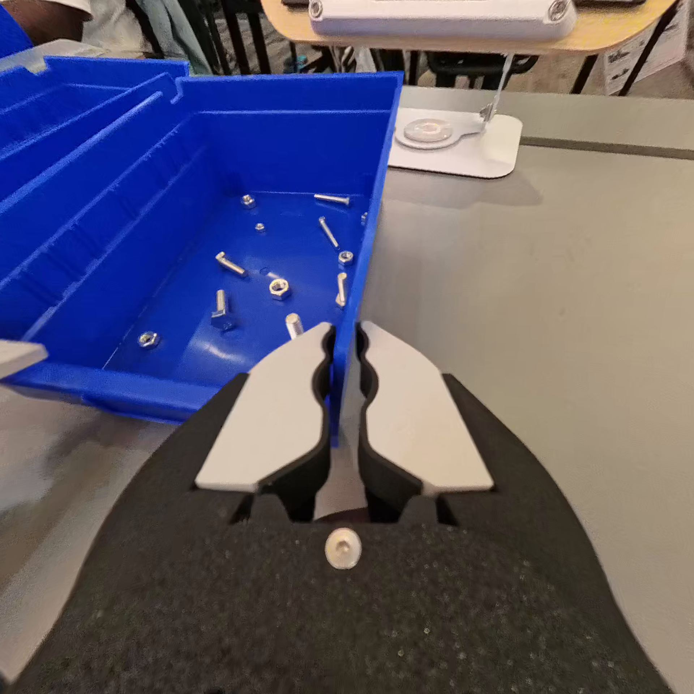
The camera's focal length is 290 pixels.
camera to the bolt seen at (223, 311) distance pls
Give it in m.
0.225 m or so.
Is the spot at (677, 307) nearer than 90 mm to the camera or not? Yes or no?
no
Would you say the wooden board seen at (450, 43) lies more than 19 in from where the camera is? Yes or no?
no
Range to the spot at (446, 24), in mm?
About 230 mm from the camera.
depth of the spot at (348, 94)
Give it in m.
0.257 m, roughly.
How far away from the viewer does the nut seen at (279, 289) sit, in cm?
Estimated at 25.4 cm.
